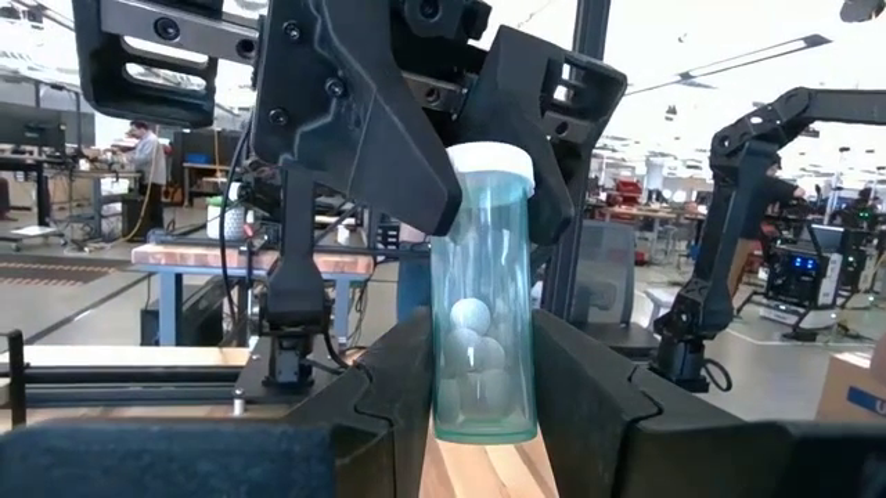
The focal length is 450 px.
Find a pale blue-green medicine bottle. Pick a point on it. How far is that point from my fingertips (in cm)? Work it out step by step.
Where the fingertips would meet: at (487, 331), depth ≈ 11.0 cm
Pale blue-green medicine bottle: at (485, 385), depth ≈ 9.0 cm
Ahead = object depth - fingertip depth = 9.0 - 11.0 = -2.0 cm
Right of the fingertips ≈ -0.2 cm
Down from the fingertips ≈ 0.8 cm
Total distance = √(ahead² + right² + down²) = √((-2.0)² + (-0.2)² + 0.8²) = 2.2 cm
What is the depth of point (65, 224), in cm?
460.8
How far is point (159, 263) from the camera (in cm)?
144.5
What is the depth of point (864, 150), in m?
4.002
